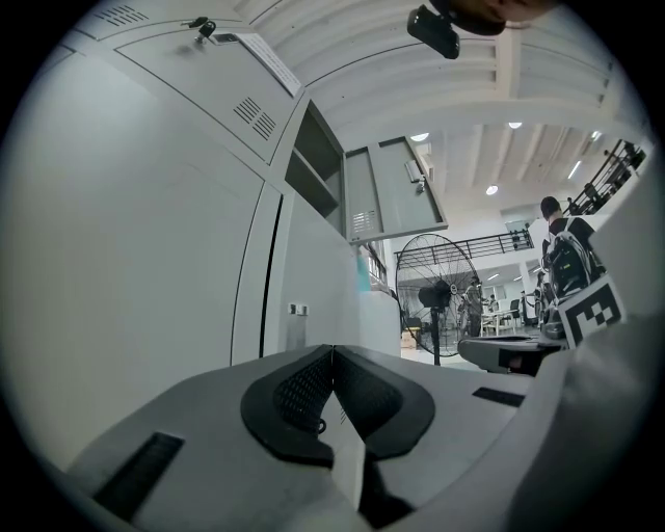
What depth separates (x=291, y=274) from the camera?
19.8 centimetres

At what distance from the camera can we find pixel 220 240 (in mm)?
122

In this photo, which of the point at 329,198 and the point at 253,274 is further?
the point at 329,198

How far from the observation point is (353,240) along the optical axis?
41.1cm

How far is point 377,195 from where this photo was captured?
0.421m

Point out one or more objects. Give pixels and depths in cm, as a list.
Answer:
- door (400, 191): 39.0 cm

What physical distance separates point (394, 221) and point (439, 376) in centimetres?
37.0

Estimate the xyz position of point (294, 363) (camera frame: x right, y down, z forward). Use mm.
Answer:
(-21, 53, 76)

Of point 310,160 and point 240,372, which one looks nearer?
point 240,372

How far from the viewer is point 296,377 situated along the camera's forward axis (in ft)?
0.218

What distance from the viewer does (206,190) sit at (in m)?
0.110

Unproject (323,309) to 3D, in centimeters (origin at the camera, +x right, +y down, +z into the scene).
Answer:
(-1.6, 7.1, 25.1)

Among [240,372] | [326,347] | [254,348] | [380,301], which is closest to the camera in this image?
[240,372]

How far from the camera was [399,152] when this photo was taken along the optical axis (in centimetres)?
43.3

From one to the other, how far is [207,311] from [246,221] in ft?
0.311

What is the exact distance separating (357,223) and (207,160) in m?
0.371

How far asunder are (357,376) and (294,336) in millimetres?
127

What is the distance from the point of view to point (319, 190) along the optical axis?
0.469 meters
